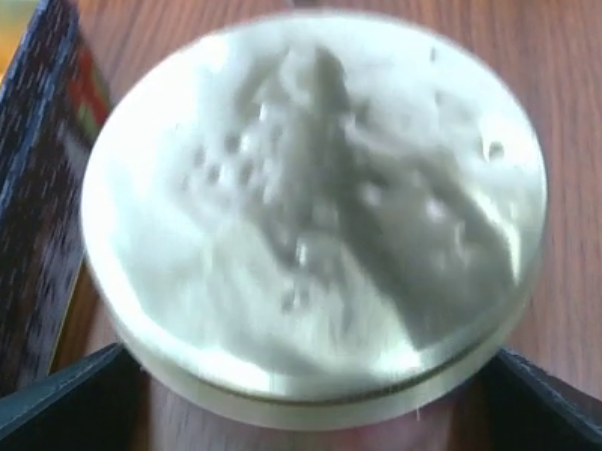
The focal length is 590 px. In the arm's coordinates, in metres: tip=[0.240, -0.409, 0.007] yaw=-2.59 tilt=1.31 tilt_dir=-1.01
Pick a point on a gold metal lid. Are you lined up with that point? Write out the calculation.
Gold metal lid: at (319, 199)
Spot straight below the gripper: (309, 360)
Error right in the image ≈ 0.006 m
Error up in the image ≈ 0.007 m
Image right, in the arm's axes = (cos(yaw), sin(yaw)) = (cos(-2.59), sin(-2.59)) = (-0.852, -0.524)
Image up, in the arm's axes = (-sin(yaw), cos(yaw)) = (0.524, -0.852)
Move = error right × image right + error up × image up = 0.006 × (-0.852, -0.524) + 0.007 × (0.524, -0.852) = (-0.001, -0.009) m
Target = tip + move = (0.240, -0.409) + (-0.001, -0.009) = (0.239, -0.418) m
Distance to move = √((-0.001)² + (-0.009)²) = 0.009 m
Lined up (within 0.02 m)? 0.009 < 0.02, so yes
